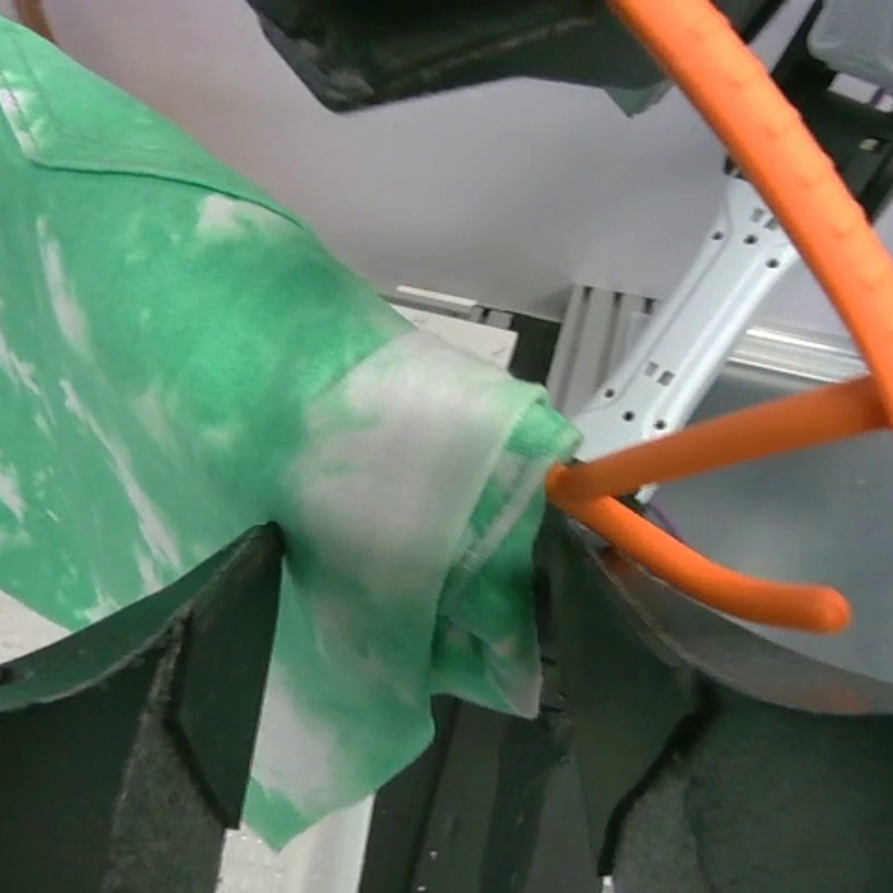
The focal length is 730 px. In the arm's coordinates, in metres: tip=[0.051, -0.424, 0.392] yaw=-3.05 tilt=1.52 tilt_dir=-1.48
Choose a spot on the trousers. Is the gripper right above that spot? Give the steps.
Trousers: pixel (374, 540)
Going straight down, the gripper lands at: (413, 540)
Error right in the picture ≈ -0.007 m
Error up in the picture ≈ -0.005 m
Picture right, in the arm's axes = (cos(yaw), sin(yaw)) = (cos(-3.05), sin(-3.05)) = (-0.996, -0.091)
Picture up, in the arm's axes = (-sin(yaw), cos(yaw)) = (0.091, -0.996)
Move = error right · picture right + error up · picture up = -0.007 · (-0.996, -0.091) + (-0.005) · (0.091, -0.996) = (0.007, 0.006) m
Target = tip + move = (0.051, -0.424) + (0.007, 0.006) = (0.058, -0.418) m
Distance to move = √(0.007² + 0.006²) = 0.009 m
Lined up (within 0.02 m)? 0.009 < 0.02, so yes
